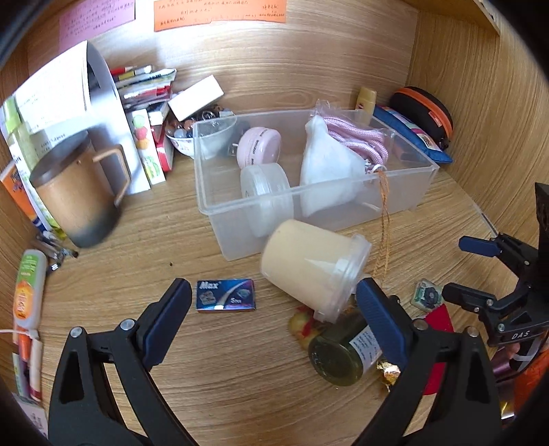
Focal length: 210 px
the point at (286,282)/the point at (404,295) farther from lens: The point at (404,295).
front-most of the point at (258,310), the point at (325,218): The point at (258,310).
lens-to-point at (112,318) distance: 13.6 cm.
